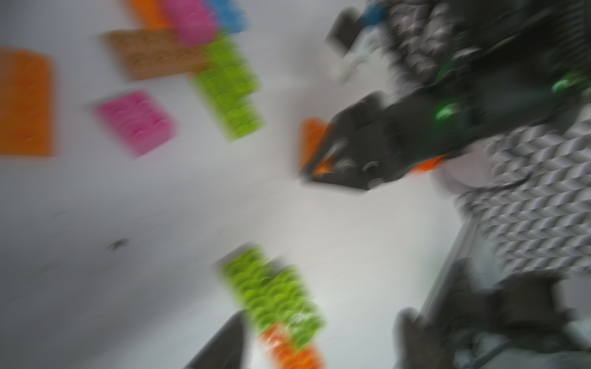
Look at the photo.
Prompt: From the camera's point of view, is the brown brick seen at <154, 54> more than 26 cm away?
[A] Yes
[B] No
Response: B

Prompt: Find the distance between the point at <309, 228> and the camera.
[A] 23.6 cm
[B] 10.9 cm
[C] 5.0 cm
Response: A

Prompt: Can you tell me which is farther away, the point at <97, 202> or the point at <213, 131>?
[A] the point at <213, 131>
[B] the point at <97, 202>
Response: A

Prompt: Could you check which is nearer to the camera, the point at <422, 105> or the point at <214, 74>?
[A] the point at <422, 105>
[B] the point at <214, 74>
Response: A

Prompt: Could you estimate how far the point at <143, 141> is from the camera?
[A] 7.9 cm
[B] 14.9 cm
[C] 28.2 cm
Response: B

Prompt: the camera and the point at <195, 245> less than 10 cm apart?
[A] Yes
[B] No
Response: B

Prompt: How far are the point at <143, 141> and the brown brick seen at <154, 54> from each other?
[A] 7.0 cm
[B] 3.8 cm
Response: A

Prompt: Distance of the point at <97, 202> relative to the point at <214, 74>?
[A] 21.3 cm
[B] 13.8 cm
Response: B

